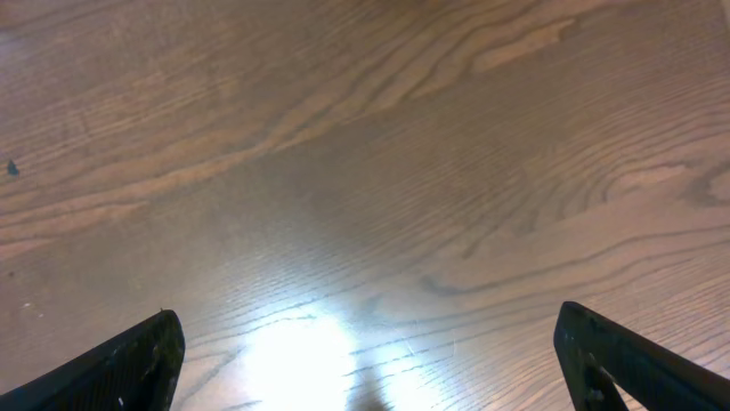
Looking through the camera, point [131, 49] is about 37 centimeters away.
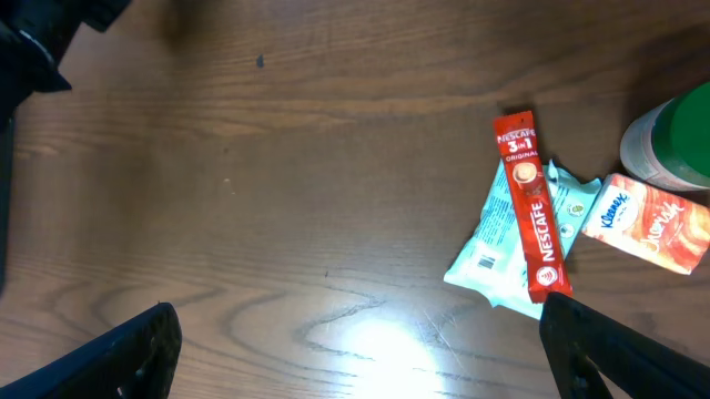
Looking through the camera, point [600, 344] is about 7 centimeters away.
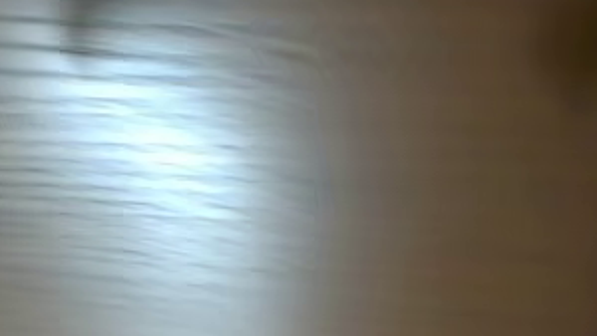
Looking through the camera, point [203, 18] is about 12 centimeters away.
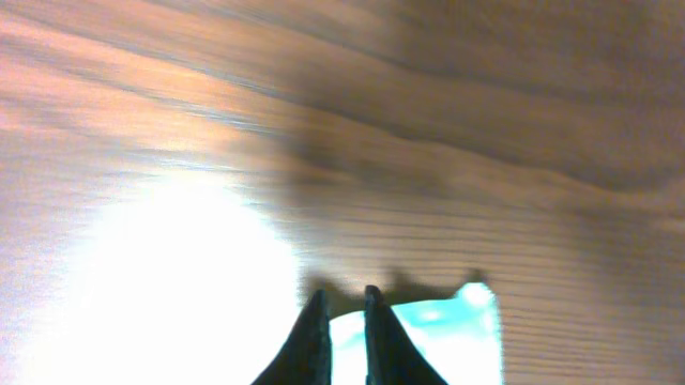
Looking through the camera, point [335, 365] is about 15 centimeters away.
